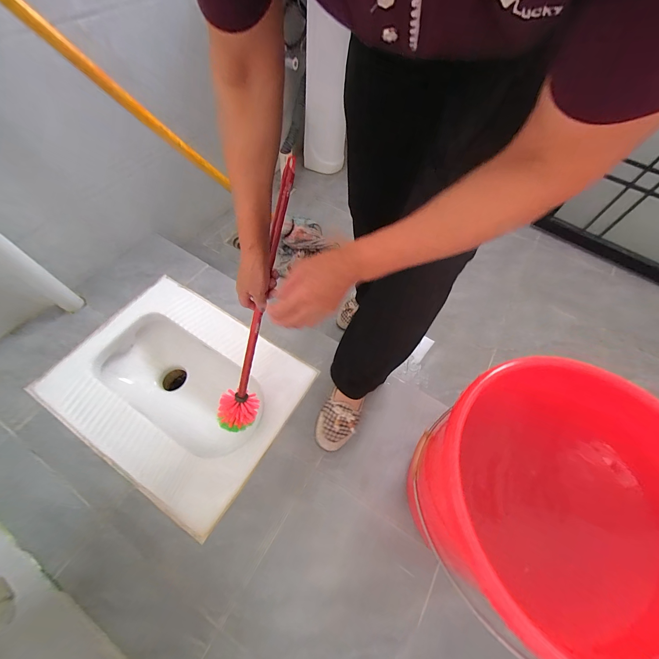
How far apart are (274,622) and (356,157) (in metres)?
0.875

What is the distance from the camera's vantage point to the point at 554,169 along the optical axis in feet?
0.786

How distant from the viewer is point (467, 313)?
1045 mm

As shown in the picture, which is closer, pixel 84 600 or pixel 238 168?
pixel 238 168

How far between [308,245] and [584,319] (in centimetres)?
107.4

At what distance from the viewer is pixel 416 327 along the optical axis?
56.5 cm

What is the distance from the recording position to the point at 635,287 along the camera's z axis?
1.143 meters

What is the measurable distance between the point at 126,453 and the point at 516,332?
47.24 inches

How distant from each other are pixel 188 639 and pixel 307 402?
18.06 inches

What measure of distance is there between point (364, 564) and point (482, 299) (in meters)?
0.905

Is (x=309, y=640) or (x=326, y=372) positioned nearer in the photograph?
(x=309, y=640)

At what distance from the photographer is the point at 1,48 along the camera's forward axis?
0.558m

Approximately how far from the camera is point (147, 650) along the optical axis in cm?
48.8

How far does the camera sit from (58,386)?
695 millimetres

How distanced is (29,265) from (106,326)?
0.275 metres

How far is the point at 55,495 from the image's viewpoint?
598 millimetres

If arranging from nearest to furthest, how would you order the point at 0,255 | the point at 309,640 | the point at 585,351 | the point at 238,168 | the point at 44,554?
the point at 238,168 → the point at 309,640 → the point at 44,554 → the point at 0,255 → the point at 585,351

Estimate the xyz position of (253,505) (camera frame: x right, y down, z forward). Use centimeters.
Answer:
(-16.1, 37.2, 61.3)

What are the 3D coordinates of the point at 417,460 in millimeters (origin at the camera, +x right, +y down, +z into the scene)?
(156, 232, 513)

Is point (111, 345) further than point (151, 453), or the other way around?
point (111, 345)

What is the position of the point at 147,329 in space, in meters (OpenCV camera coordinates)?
(-0.541, -0.001, 0.863)

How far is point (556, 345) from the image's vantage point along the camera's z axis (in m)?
1.008

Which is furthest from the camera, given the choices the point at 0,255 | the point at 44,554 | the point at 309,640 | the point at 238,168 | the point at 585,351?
the point at 585,351
